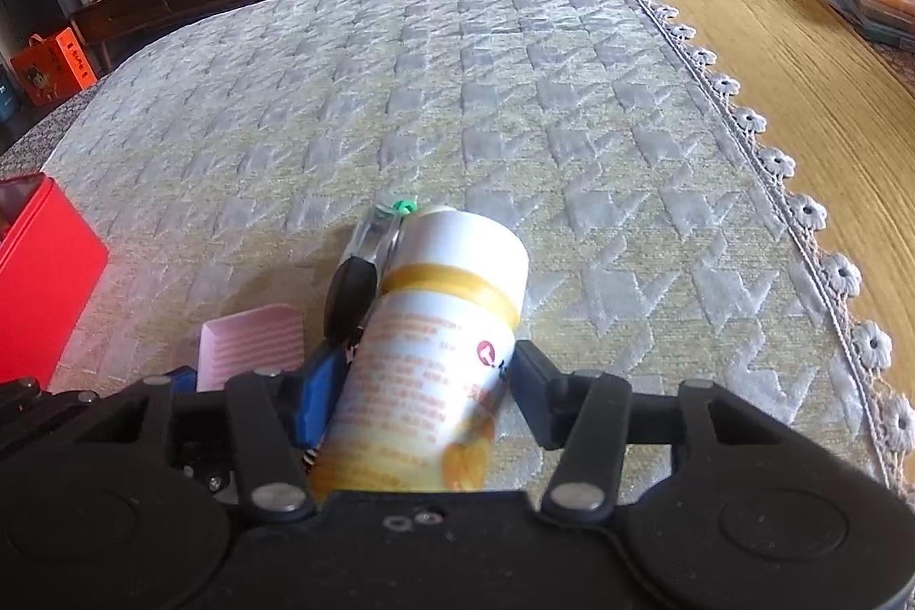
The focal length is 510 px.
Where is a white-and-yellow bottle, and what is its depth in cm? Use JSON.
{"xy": [434, 361], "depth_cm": 11.5}
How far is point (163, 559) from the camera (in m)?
0.041
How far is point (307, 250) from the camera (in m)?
0.224
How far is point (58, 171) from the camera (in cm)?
34.2
